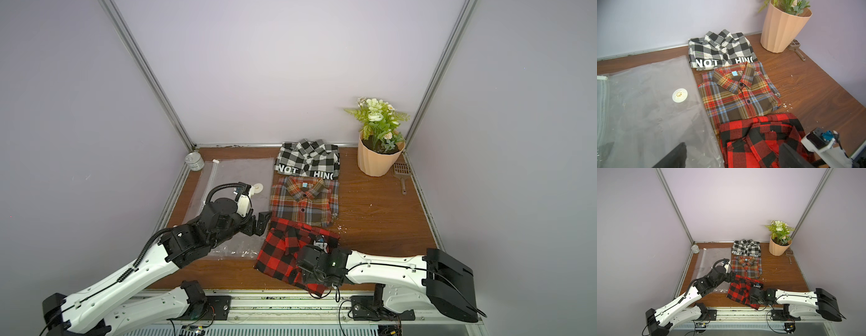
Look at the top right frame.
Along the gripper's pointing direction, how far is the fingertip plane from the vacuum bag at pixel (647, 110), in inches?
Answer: 7.3 in
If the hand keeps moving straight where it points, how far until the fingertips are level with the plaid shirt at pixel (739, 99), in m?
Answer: 0.226 m
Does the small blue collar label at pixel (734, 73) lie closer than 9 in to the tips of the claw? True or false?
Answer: False
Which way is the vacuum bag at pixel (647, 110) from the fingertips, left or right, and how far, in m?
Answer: Left 0.276 m
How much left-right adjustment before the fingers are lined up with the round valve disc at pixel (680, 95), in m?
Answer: Left 0.190 m
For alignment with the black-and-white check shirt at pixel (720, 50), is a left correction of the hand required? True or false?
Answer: True
